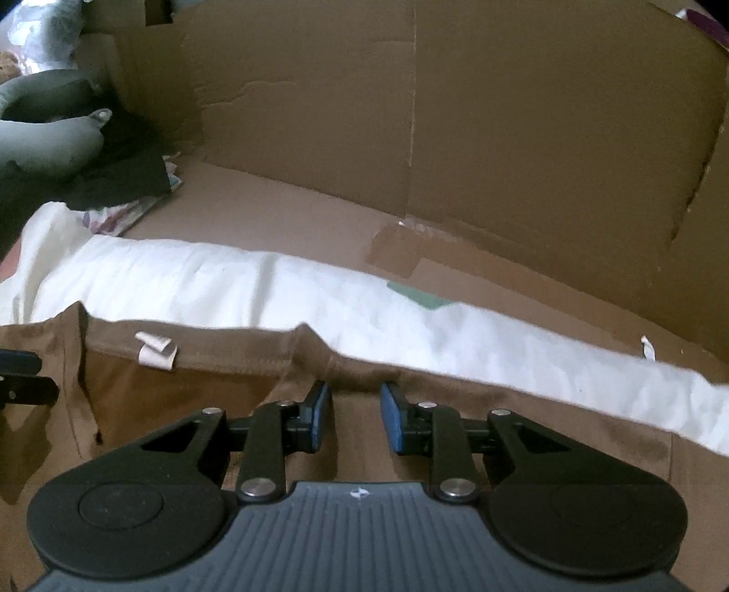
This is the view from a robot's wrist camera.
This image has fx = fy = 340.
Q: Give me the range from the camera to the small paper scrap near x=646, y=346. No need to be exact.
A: I'd estimate 0.18 m.
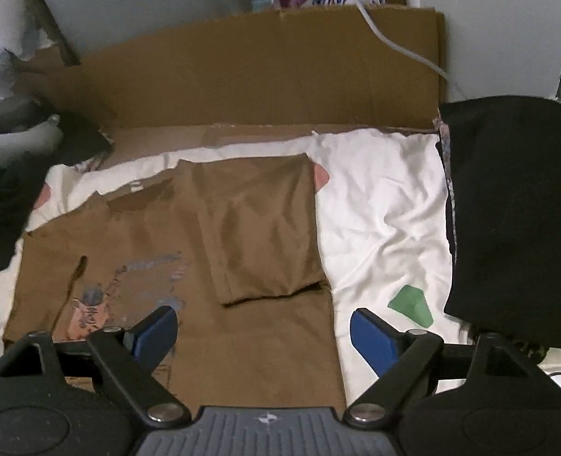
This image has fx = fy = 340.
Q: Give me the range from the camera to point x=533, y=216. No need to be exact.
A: I'd estimate 0.28 m.
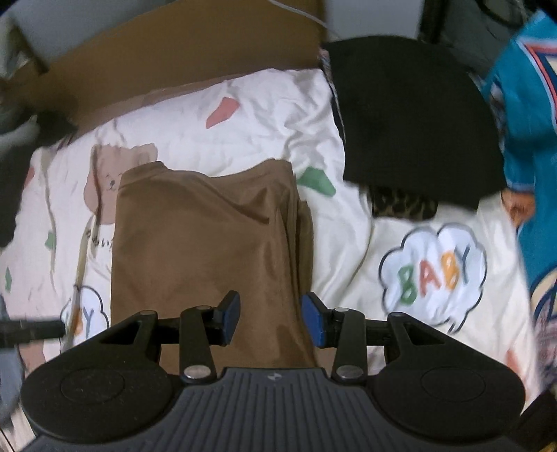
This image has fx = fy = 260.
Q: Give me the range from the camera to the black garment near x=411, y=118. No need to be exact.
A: I'd estimate 0.27 m.
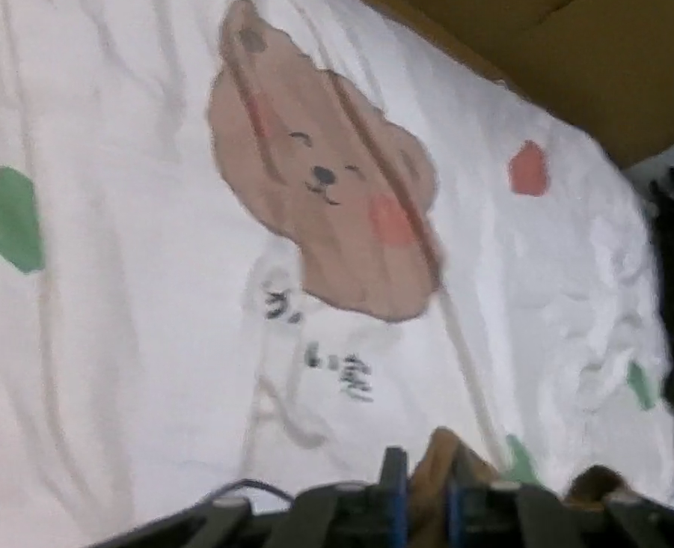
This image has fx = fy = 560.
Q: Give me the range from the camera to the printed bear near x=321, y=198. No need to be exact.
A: I'd estimate 0.35 m.
